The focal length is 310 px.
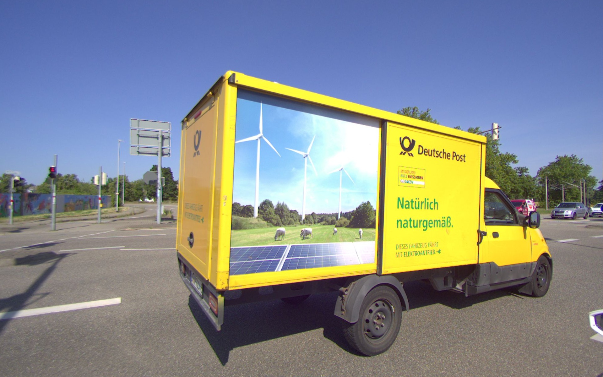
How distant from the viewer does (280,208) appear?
240 centimetres

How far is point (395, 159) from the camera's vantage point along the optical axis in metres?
2.99

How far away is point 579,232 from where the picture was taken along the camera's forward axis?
12.8 metres

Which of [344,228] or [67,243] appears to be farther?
[67,243]

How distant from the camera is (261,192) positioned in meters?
2.32

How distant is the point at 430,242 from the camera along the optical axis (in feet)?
10.7

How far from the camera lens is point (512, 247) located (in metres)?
4.28

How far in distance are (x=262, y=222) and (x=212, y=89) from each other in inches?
38.3

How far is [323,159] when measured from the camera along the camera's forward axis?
2.62 m

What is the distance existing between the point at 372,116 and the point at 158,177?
6.05 feet

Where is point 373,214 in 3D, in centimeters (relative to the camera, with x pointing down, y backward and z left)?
(21, -285, -65)

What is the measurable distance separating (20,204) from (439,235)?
128 feet

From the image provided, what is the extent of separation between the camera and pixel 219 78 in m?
2.08

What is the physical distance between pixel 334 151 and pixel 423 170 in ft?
3.83

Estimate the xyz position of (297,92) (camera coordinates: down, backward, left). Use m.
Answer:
(-0.73, -2.40, 0.05)

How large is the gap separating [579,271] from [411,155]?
577cm

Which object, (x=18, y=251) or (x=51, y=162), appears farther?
(x=51, y=162)

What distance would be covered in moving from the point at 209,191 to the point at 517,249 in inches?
172

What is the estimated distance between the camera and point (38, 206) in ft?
107

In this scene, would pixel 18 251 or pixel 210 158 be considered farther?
pixel 18 251

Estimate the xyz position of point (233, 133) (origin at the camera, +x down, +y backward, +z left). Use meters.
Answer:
(-0.39, -2.22, 0.51)

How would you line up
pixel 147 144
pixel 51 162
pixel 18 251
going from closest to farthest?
pixel 147 144
pixel 18 251
pixel 51 162

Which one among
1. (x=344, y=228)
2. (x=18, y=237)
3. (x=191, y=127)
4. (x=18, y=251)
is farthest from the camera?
(x=18, y=237)
